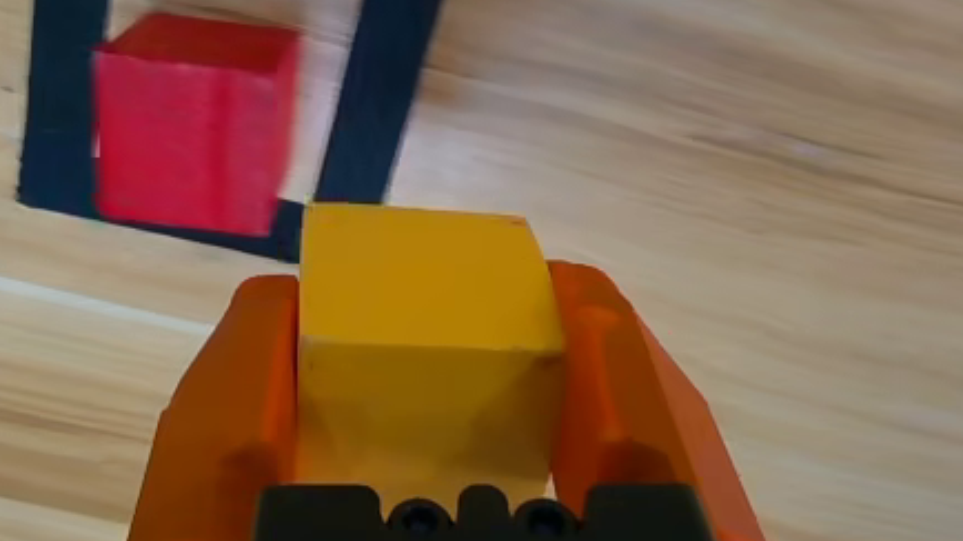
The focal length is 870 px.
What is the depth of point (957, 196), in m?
0.238
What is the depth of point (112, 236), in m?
0.254
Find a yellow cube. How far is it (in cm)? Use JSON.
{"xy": [431, 327], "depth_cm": 12.5}
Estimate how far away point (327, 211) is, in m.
0.145
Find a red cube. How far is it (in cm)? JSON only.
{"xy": [194, 94], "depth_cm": 19.1}
